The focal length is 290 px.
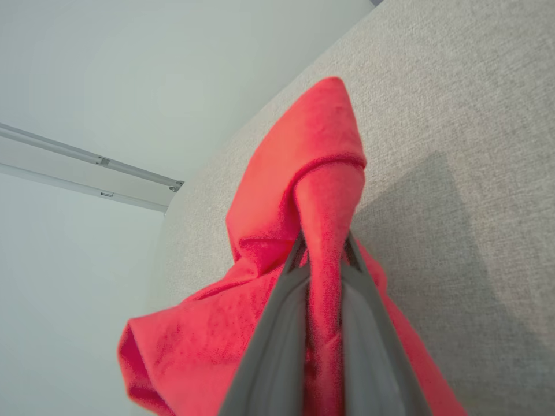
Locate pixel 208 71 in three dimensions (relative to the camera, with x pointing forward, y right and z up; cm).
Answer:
(67.7, -15.7, 31.9)

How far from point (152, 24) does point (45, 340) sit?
0.803 m

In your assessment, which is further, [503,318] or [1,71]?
[1,71]

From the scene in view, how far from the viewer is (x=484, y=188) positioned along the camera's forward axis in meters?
0.125

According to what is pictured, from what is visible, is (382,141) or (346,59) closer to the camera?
(382,141)

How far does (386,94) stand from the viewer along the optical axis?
0.647 ft

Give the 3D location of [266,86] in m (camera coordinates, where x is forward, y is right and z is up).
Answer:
(0.701, -0.026, 0.300)

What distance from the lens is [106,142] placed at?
0.950 m

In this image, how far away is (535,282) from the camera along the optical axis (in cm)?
10.1

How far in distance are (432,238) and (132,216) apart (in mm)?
1078

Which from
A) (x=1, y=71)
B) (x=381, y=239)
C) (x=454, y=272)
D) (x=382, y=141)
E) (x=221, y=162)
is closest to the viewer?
(x=454, y=272)

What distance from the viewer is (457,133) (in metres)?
0.144

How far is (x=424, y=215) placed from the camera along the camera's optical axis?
14.7cm

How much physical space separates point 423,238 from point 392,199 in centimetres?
3.2

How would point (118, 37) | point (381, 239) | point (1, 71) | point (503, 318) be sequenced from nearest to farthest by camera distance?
point (503, 318) < point (381, 239) < point (118, 37) < point (1, 71)

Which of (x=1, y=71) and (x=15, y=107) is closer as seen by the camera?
(x=1, y=71)

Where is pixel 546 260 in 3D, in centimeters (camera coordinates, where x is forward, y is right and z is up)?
(10.0, 10.9, -2.2)

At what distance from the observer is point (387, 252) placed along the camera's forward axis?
161 millimetres

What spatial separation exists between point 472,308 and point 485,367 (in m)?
0.024

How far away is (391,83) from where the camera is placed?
0.196 m

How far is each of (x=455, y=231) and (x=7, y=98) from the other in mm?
1056

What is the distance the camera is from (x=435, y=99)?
16.2 centimetres

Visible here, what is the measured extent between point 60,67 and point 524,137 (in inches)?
34.90
